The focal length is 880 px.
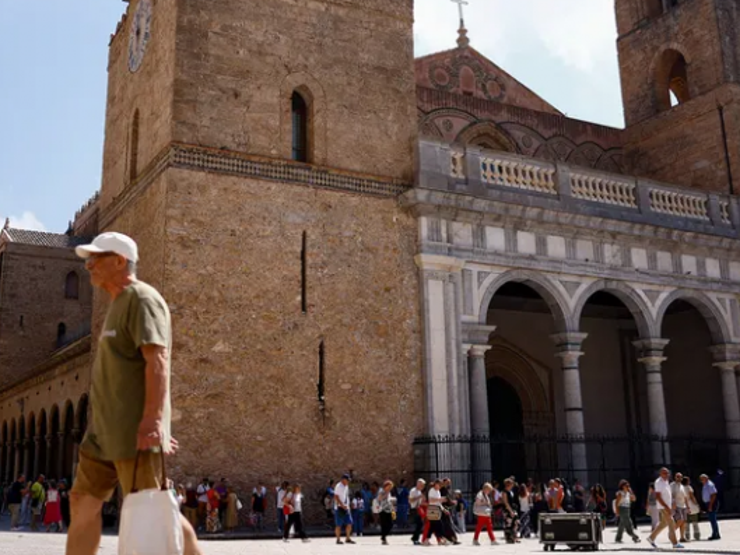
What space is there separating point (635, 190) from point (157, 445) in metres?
19.7

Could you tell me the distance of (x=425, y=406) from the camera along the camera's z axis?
1735 cm

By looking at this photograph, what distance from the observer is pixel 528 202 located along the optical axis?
65.2 feet

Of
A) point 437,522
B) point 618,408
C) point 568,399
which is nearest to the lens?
point 437,522

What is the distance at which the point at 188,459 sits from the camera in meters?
15.0

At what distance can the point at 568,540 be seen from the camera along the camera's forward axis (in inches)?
487

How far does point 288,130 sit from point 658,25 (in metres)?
13.9

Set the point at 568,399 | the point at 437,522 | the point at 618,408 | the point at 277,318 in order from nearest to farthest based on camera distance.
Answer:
the point at 437,522
the point at 277,318
the point at 568,399
the point at 618,408

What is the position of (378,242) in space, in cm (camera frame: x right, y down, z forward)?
(16, -71, 1790)

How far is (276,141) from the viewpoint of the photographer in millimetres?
17558

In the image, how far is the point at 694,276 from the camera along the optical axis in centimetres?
2190

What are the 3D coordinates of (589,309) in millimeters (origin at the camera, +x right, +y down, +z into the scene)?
(6212, 920, 25406)

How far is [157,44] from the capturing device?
18488 millimetres

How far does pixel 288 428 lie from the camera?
16.0 m

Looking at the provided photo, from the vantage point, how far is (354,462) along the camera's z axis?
1643cm

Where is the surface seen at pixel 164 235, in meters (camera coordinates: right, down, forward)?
(-3.74, -0.76, 15.83)

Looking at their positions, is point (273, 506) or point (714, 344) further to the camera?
point (714, 344)

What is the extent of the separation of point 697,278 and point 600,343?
4155 millimetres

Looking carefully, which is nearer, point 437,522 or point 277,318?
point 437,522

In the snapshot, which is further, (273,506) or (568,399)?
(568,399)

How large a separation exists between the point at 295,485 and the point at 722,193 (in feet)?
47.2

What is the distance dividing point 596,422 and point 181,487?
1365 cm

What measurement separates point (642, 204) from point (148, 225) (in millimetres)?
11822
